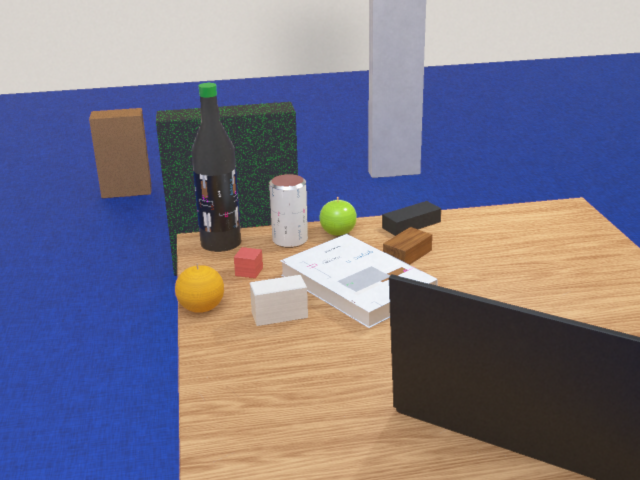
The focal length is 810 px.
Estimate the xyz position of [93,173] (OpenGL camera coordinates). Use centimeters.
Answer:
(-119.1, 35.0, -426.9)

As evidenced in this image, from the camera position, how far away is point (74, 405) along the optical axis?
8.302 ft

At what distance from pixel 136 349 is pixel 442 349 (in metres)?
2.005

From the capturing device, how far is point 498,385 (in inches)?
37.40

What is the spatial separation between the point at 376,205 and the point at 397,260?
2457 mm

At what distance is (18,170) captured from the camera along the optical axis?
4.332m

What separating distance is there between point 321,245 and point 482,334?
552mm

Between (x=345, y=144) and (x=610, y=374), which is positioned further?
(x=345, y=144)

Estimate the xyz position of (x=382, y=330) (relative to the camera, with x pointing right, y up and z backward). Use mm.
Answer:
(96, -138, -1241)

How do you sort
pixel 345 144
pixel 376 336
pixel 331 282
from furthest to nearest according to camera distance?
pixel 345 144 → pixel 331 282 → pixel 376 336

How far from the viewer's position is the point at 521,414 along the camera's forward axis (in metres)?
0.954

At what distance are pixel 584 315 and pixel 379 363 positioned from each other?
0.348m

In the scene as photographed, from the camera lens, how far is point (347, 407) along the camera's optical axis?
3.535ft

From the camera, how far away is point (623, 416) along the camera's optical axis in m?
0.881

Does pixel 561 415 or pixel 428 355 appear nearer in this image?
pixel 561 415

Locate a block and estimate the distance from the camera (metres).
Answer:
(279, 300), 1.248 metres

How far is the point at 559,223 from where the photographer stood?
1560 mm

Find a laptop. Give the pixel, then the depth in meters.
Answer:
(517,378), 0.930 meters

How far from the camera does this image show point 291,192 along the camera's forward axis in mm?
1440
